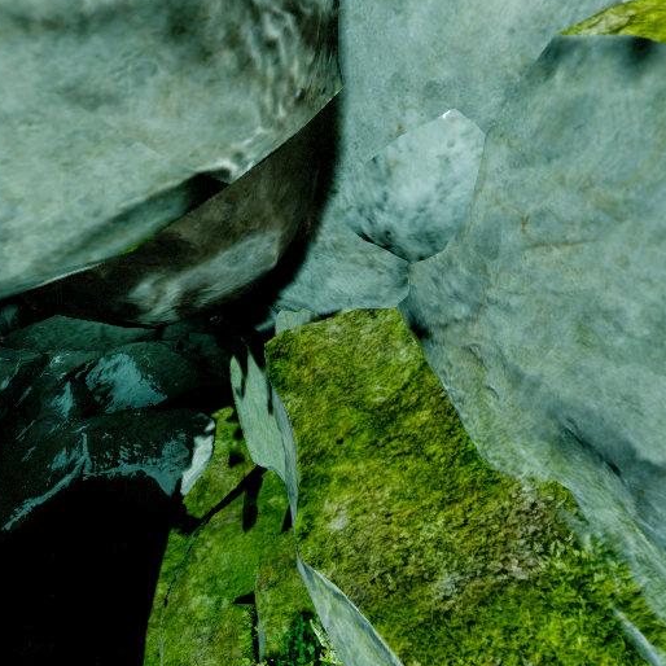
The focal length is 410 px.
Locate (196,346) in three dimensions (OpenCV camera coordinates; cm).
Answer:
(-401, 39, 1191)

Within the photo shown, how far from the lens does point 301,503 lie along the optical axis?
1450mm

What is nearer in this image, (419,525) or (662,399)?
(662,399)

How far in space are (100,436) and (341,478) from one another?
921 cm

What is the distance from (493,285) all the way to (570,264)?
0.24 meters

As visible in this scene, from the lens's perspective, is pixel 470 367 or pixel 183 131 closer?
pixel 183 131

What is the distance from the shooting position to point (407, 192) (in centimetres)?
113

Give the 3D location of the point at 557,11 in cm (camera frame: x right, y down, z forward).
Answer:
(41, -60, 78)

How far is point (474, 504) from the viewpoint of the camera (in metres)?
1.22

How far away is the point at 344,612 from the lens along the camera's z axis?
3.90ft

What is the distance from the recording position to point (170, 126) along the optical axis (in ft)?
2.13

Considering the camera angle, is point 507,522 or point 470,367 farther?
point 470,367

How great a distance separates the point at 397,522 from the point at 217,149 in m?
1.12

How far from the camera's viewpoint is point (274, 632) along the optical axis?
4.84 meters

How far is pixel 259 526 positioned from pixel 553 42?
275 inches

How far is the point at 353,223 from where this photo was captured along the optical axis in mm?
1396

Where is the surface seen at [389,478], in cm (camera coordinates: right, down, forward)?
(18, 47, 136)

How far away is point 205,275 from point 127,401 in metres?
10.2

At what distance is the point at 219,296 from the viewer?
4.75 feet

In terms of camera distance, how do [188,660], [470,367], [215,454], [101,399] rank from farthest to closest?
1. [101,399]
2. [215,454]
3. [188,660]
4. [470,367]

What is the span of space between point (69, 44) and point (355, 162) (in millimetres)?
811

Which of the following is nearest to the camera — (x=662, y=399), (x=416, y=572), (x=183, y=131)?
(x=183, y=131)

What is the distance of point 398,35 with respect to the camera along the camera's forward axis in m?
0.89
